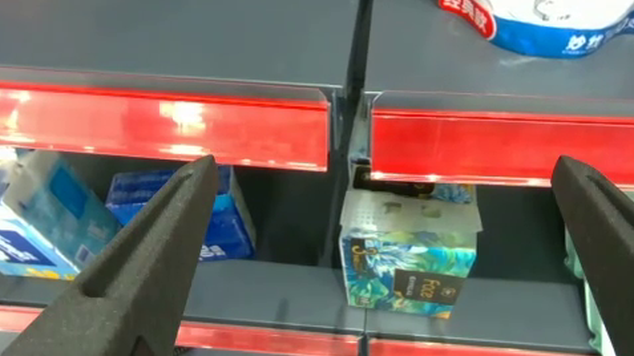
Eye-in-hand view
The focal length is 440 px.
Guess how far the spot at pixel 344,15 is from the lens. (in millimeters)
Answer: 270
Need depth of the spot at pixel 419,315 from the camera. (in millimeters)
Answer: 544
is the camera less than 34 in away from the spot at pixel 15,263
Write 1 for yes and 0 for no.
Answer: 1
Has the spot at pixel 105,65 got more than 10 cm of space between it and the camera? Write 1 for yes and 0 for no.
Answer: 1
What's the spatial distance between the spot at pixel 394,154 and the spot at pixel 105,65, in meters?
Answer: 0.172
